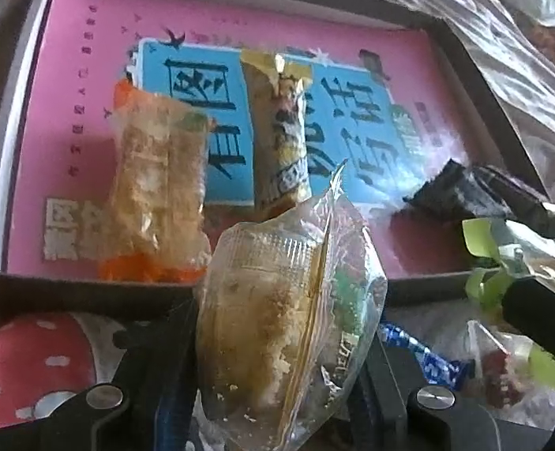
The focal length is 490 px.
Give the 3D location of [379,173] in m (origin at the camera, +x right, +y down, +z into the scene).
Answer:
(0.058, -0.029, 0.273)

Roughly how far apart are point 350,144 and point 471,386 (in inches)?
5.89

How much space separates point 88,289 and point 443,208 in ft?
0.590

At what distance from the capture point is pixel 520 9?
1.153 meters

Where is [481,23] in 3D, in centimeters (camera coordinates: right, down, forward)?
(21.8, -21.0, 45.3)

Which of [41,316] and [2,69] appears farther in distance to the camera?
[2,69]

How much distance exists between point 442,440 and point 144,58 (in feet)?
0.815

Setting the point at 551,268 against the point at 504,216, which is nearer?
the point at 551,268

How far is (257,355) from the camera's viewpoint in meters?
0.088

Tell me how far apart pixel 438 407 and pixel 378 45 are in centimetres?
32.1

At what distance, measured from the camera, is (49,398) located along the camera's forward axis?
0.152 m

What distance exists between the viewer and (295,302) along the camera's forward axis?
0.300 ft

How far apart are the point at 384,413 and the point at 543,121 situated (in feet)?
1.263

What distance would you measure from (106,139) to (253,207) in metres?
0.078

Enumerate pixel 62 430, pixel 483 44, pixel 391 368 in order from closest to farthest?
1. pixel 62 430
2. pixel 391 368
3. pixel 483 44

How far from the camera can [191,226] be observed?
18.2cm

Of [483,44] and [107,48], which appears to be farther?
[483,44]

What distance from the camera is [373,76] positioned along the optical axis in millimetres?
324

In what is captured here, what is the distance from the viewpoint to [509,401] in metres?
0.207

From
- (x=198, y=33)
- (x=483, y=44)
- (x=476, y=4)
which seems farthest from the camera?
(x=476, y=4)

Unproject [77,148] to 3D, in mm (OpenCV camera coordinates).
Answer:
(-93, -35, 212)

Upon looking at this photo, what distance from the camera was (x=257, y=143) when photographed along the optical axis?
8.52 inches

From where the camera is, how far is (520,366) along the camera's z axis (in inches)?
7.95
